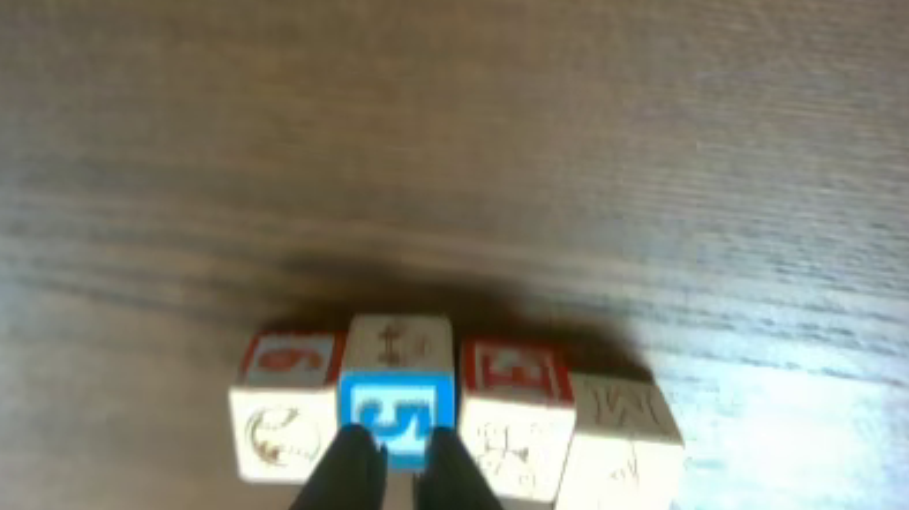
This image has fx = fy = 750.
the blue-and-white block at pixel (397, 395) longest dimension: 1.6 inches
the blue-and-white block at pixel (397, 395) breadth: 1.1 inches
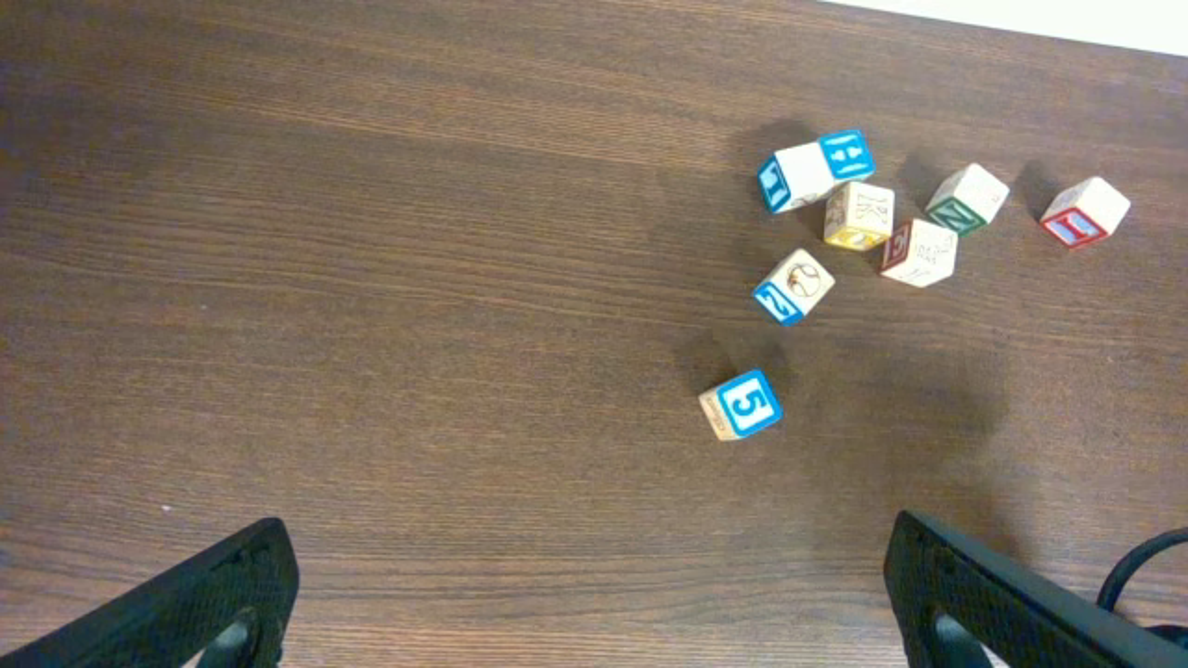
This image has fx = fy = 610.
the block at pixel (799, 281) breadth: 1.6 inches
